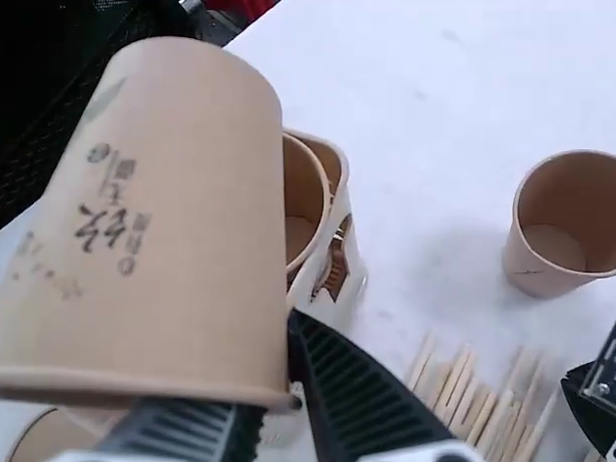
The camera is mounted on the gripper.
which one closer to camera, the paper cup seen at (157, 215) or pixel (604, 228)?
paper cup seen at (157, 215)
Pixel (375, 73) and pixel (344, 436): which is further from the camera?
pixel (375, 73)
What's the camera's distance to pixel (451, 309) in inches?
12
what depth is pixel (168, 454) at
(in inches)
4
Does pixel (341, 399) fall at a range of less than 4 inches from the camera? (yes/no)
No.
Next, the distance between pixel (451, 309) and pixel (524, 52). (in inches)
8
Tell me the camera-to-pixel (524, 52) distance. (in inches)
14
